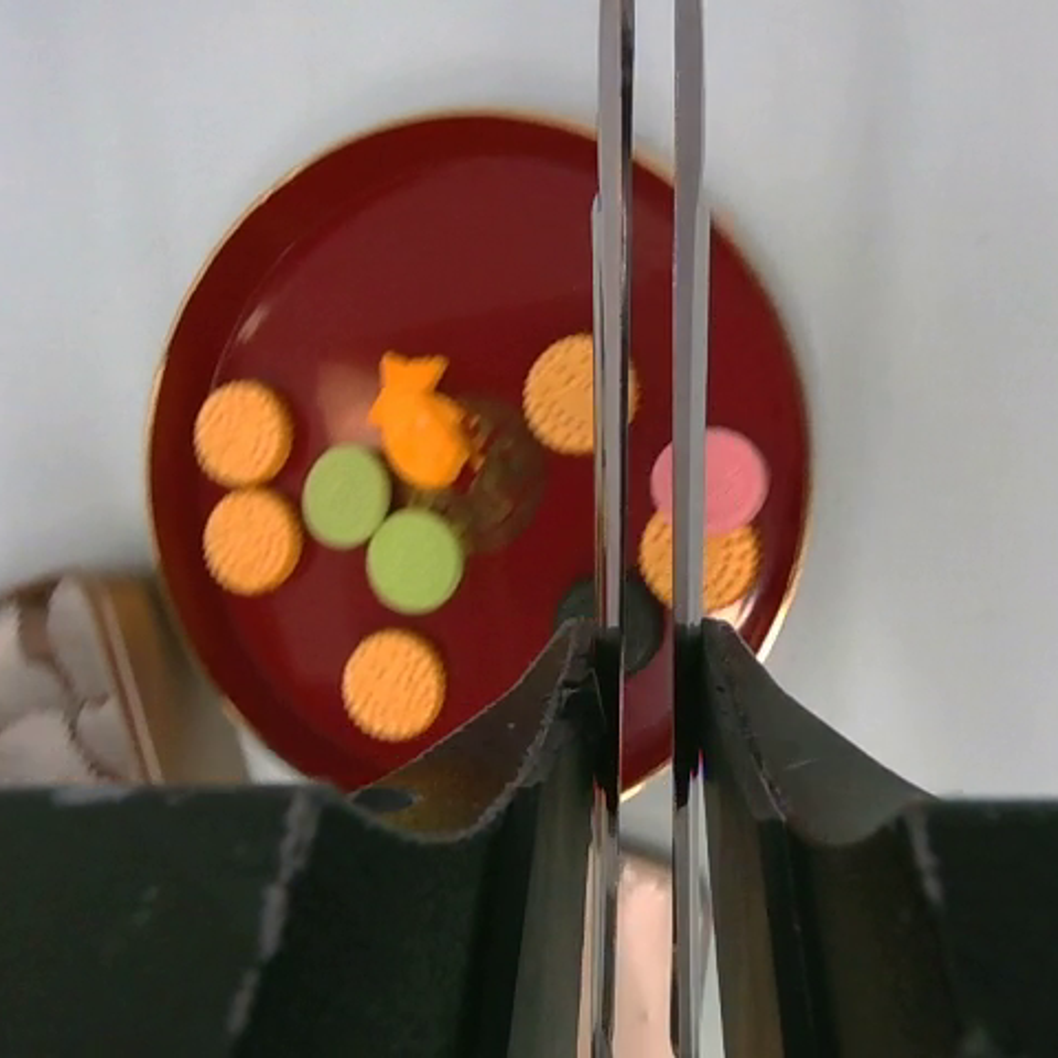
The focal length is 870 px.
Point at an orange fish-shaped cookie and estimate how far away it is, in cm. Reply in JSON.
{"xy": [428, 450], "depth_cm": 36.4}
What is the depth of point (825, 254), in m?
0.343
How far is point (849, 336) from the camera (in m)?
0.343
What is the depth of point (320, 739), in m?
0.392
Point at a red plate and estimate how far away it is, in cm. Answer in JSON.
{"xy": [433, 236], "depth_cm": 37.8}
